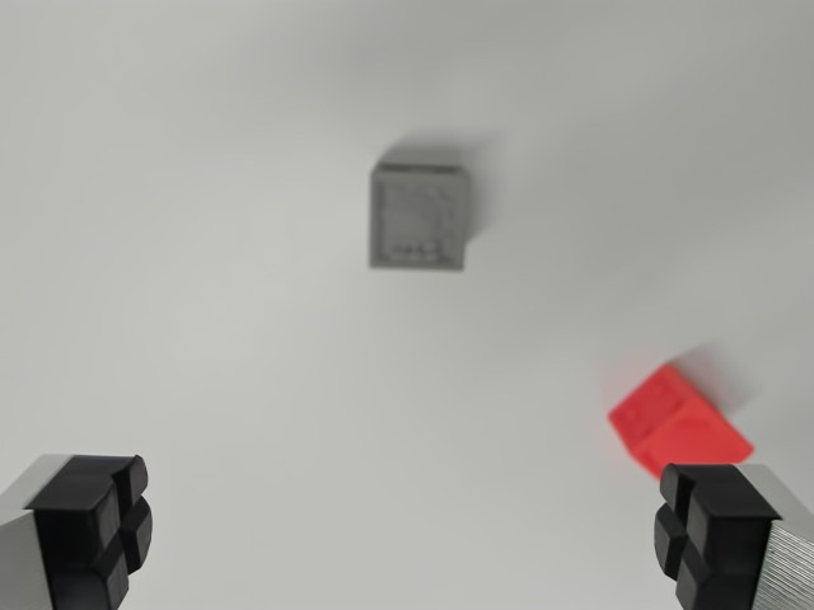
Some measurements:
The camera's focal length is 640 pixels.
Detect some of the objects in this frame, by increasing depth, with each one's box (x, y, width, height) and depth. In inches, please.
- gray cube: [370, 164, 99, 107], 13.9 in
- red cube: [609, 365, 144, 113], 15.3 in

